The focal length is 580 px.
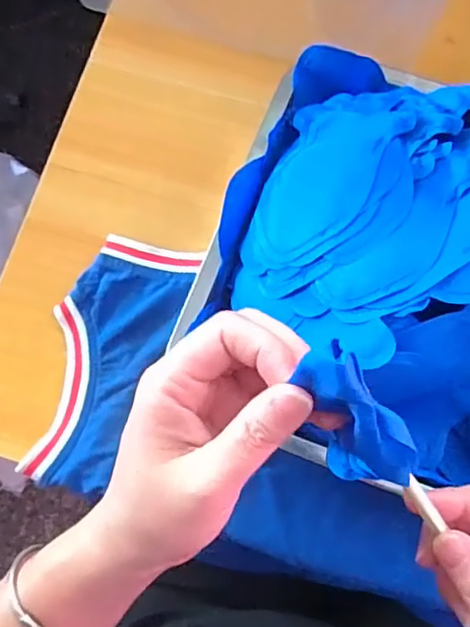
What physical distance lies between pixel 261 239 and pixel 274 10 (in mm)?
247

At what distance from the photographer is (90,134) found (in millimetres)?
448

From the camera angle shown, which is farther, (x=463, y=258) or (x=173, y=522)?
(x=463, y=258)

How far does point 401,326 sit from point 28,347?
0.254 m

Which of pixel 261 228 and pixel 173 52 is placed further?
pixel 173 52

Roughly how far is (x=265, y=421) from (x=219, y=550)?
0.668 feet

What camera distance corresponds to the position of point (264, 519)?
1.199ft

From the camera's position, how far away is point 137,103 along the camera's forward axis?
1.508 feet

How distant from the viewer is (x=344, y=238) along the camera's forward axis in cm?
31.3

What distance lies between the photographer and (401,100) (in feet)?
1.245

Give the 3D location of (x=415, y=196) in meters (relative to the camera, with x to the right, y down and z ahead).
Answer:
(0.100, -0.064, 0.321)

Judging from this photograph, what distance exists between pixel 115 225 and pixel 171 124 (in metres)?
0.095

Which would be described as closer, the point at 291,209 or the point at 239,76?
the point at 291,209

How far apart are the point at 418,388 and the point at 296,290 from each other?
3.43 inches

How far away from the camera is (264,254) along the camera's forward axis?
0.339 metres

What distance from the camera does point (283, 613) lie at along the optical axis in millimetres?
383

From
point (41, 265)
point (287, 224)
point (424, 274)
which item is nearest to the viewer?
point (424, 274)

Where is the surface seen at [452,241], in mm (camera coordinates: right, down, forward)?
(115, -38, 303)

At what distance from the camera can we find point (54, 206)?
426 mm

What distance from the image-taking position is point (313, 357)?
19.7 cm

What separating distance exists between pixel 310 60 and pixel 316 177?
111 mm

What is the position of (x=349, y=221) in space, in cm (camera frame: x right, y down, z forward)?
(6.3, -5.0, 31.6)

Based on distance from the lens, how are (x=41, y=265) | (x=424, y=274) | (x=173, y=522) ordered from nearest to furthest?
(x=173, y=522), (x=424, y=274), (x=41, y=265)
